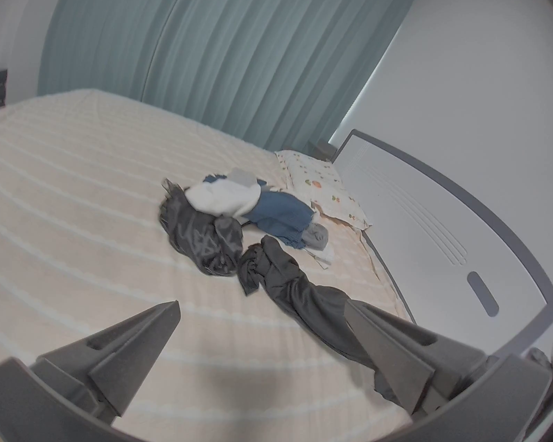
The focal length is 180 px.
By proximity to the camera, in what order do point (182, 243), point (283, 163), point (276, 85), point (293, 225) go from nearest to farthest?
point (182, 243)
point (293, 225)
point (283, 163)
point (276, 85)

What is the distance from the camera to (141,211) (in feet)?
1.10

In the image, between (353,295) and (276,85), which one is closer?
(353,295)

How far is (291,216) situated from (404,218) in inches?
21.43

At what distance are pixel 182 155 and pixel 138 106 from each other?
73.6cm

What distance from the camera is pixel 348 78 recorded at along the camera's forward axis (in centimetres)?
125.4

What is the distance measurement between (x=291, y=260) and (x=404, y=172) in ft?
2.44

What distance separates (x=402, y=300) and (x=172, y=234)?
2.516 ft

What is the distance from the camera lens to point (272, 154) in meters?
1.21

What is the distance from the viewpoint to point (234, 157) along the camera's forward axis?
0.84 m

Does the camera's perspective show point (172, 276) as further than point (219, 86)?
No

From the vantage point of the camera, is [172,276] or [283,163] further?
[283,163]

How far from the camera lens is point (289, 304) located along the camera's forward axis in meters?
0.34

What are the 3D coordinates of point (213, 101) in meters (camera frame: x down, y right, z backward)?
(-0.998, -0.504, -1.258)

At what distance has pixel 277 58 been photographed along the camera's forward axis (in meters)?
1.11

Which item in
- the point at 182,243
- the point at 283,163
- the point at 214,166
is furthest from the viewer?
the point at 283,163

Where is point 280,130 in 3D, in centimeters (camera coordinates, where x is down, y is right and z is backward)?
(-81.5, 4.5, -151.7)

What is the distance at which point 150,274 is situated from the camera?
0.26 m

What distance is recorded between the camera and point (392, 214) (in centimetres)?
74.1

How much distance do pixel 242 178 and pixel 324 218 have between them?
0.43 m

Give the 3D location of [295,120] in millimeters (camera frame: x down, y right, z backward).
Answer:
(-898, 177, -1474)

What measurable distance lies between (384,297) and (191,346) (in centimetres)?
62.7

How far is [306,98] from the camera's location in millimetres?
1350
